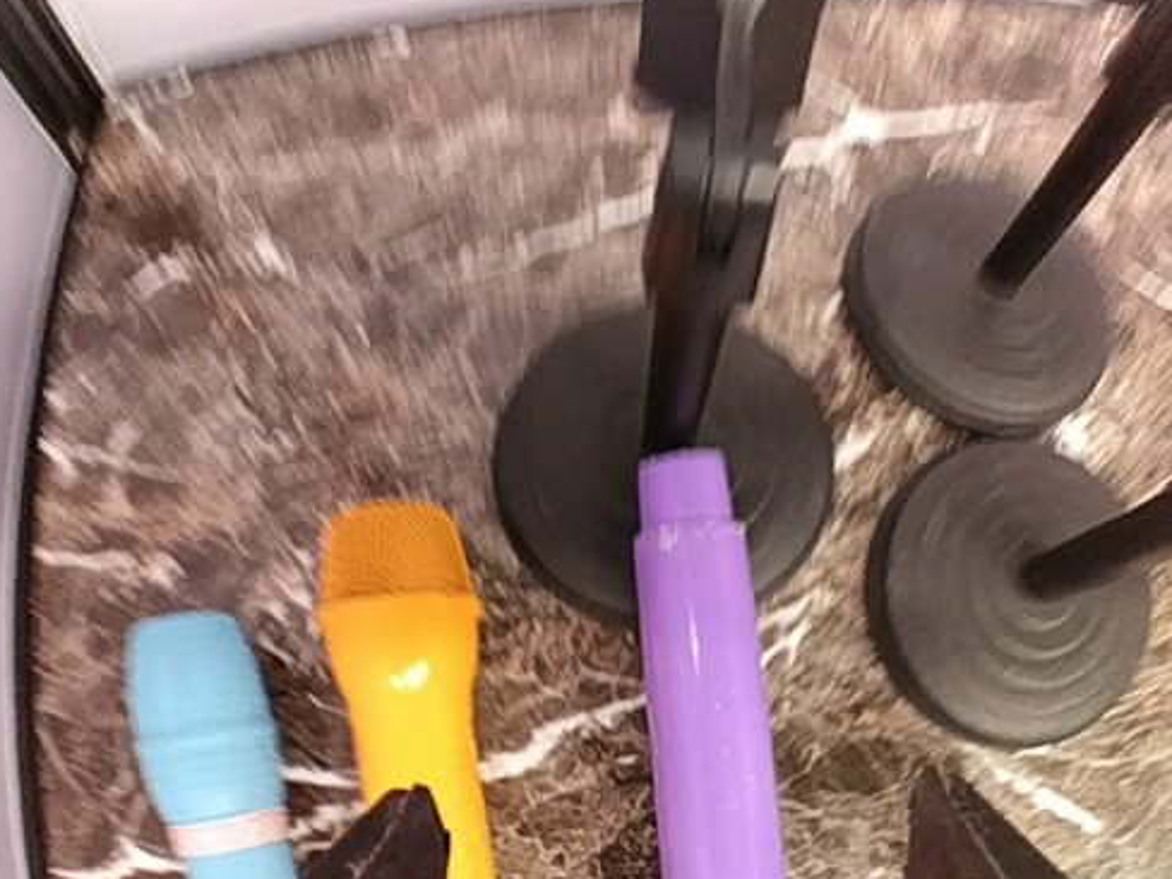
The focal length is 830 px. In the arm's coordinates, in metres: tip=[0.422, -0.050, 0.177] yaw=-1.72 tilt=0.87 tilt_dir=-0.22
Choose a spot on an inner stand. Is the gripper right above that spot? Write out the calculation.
Inner stand: at (743, 392)
Spot straight below the gripper: (637, 790)
Gap right in the image ~ 0.034 m
Gap up in the image ~ 0.124 m
Image right, in the arm's axes = (cos(yaw), sin(yaw)) = (cos(-1.72), sin(-1.72)) = (-0.149, -0.989)
Image up, in the arm's axes = (-sin(yaw), cos(yaw)) = (0.989, -0.149)
Move = gap right * image right + gap up * image up = 0.034 * (-0.149, -0.989) + 0.124 * (0.989, -0.149) = (0.118, -0.052) m
Target = tip + move = (0.422, -0.050) + (0.118, -0.052) = (0.540, -0.102) m
Distance to move = sqrt(0.118**2 + (-0.052)**2) = 0.129 m
Lined up (within 0.02 m)? 0.129 >= 0.02, so no
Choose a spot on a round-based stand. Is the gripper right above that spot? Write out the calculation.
Round-based stand: at (1017, 668)
Spot straight below the gripper: (637, 790)
Gap right in the image ~ 0.119 m
Gap up in the image ~ 0.030 m
Image right, in the arm's axes = (cos(yaw), sin(yaw)) = (cos(-1.72), sin(-1.72)) = (-0.149, -0.989)
Image up, in the arm's axes = (-sin(yaw), cos(yaw)) = (0.989, -0.149)
Move = gap right * image right + gap up * image up = 0.119 * (-0.149, -0.989) + 0.030 * (0.989, -0.149) = (0.012, -0.122) m
Target = tip + move = (0.422, -0.050) + (0.012, -0.122) = (0.434, -0.172) m
Distance to move = sqrt(0.012**2 + (-0.122)**2) = 0.123 m
Lined up (within 0.02 m)? 0.123 >= 0.02, so no
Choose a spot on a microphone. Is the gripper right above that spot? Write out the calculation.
Microphone: at (205, 733)
Spot straight below the gripper: (637, 790)
Gap right in the image ~ -0.124 m
Gap up in the image ~ 0.009 m
Image right, in the arm's axes = (cos(yaw), sin(yaw)) = (cos(-1.72), sin(-1.72)) = (-0.149, -0.989)
Image up, in the arm's axes = (-sin(yaw), cos(yaw)) = (0.989, -0.149)
Move = gap right * image right + gap up * image up = -0.124 * (-0.149, -0.989) + 0.009 * (0.989, -0.149) = (0.027, 0.121) m
Target = tip + move = (0.422, -0.050) + (0.027, 0.121) = (0.449, 0.071) m
Distance to move = sqrt(0.027**2 + 0.121**2) = 0.124 m
Lined up (within 0.02 m)? 0.124 >= 0.02, so no
